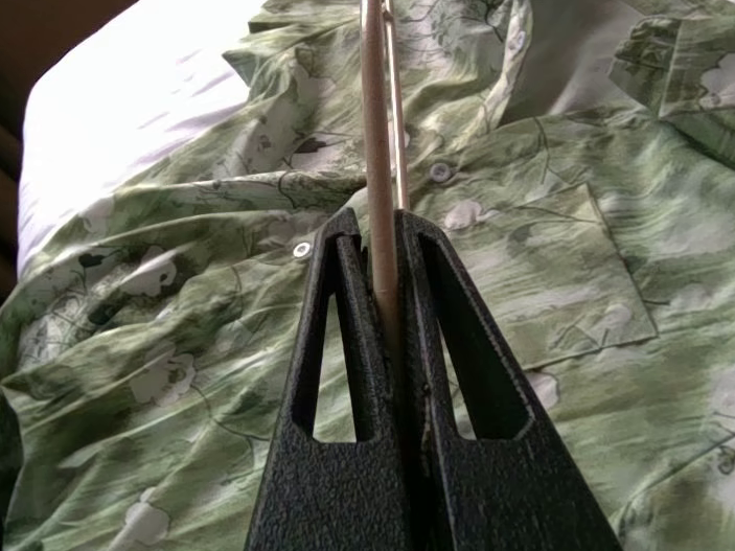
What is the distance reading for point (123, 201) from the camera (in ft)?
1.676

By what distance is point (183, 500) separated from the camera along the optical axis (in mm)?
364

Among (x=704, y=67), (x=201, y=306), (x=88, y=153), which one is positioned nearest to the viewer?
(x=704, y=67)

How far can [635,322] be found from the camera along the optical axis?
32.0 centimetres

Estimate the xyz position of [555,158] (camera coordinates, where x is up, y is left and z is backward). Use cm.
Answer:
(6.8, -10.8, -39.3)

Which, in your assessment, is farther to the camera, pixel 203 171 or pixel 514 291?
pixel 203 171

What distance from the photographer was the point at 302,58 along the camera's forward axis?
54.9 centimetres

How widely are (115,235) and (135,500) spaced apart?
21.9cm

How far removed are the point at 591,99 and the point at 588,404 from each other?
20.2 centimetres

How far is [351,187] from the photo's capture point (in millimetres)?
444

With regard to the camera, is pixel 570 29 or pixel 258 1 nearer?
pixel 570 29

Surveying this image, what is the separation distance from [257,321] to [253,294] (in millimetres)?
21

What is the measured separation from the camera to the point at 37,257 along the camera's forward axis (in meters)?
0.551

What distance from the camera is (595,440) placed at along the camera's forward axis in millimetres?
296

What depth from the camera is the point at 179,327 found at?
0.428 meters

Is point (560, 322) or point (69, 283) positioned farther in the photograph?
point (69, 283)

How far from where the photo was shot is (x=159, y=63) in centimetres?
69.9

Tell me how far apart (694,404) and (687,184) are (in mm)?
125

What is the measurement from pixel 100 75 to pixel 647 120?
0.587 metres

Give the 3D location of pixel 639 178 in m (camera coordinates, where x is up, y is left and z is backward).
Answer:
(0.054, -0.149, -0.376)

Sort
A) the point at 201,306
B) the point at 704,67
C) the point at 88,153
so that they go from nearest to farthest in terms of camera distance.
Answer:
the point at 704,67 < the point at 201,306 < the point at 88,153

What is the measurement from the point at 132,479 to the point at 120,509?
1.8 cm

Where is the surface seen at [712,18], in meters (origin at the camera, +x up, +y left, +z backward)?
(0.128, -0.171, -0.338)
